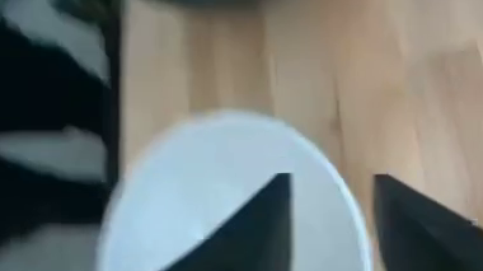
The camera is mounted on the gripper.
Prompt: Which way, and how far, should the hand shift sideways to be centered on the white top bowl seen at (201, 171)?
Response: Left by 6.8 cm

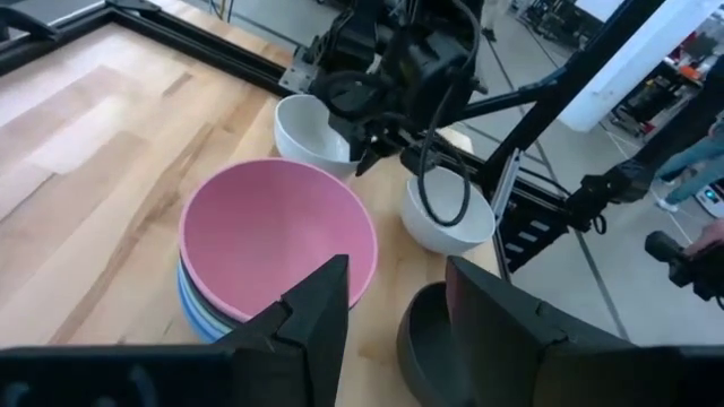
Prompt: Which way, and how far, should the hand shift sideways to be centered on the pink bowl seen at (273, 216)?
Response: Left by 9.6 cm

